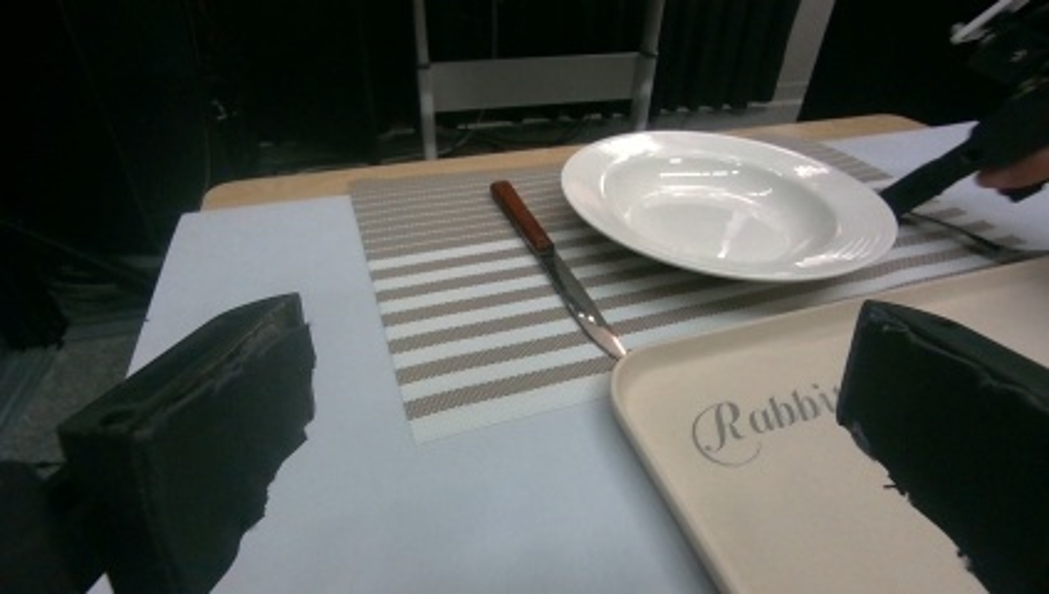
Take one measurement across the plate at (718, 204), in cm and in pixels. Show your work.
Physical size ~ 20.5 cm
Edges: (564, 176), (895, 237)
Apparent size = sqrt((895 - 564)**2 + (237 - 176)**2) = 337 px
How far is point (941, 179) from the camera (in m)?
0.358
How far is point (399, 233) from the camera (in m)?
0.370
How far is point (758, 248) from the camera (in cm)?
35.5
